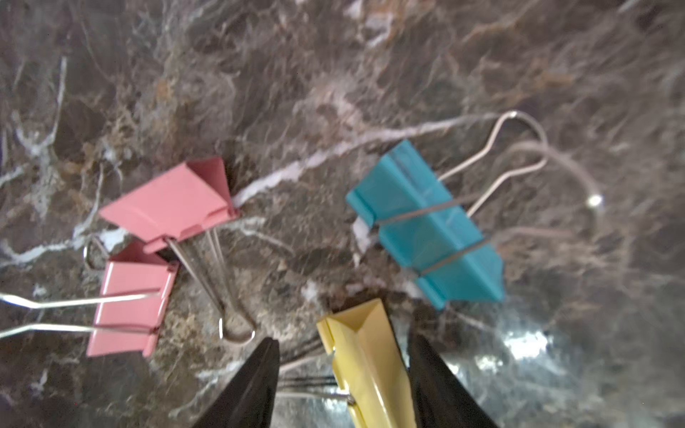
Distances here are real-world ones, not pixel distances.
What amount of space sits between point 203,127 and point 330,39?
0.206ft

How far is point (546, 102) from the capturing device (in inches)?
2.99

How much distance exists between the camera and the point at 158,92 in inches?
4.19

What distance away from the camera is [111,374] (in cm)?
14.7

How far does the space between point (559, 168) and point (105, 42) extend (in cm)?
19.0

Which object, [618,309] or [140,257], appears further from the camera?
[140,257]

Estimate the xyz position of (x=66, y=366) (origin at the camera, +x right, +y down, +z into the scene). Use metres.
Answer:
(-0.177, 0.092, 0.155)

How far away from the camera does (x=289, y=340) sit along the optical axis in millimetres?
112

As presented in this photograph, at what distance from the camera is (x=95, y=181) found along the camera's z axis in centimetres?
12.3

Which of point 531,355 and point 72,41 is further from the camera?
point 72,41

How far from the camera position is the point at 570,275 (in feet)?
0.270

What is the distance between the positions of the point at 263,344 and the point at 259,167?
0.064 meters

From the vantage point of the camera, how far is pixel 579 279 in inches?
3.22

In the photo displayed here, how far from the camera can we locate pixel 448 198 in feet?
0.257

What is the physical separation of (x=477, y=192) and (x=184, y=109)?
12.3cm

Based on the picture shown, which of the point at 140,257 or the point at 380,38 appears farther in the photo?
the point at 140,257

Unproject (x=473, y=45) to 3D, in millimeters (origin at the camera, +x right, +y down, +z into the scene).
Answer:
(44, -51, 78)

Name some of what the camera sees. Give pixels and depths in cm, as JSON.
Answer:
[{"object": "teal clip", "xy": [425, 222], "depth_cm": 7.1}, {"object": "yellow clip", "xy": [367, 362], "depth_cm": 8.6}]
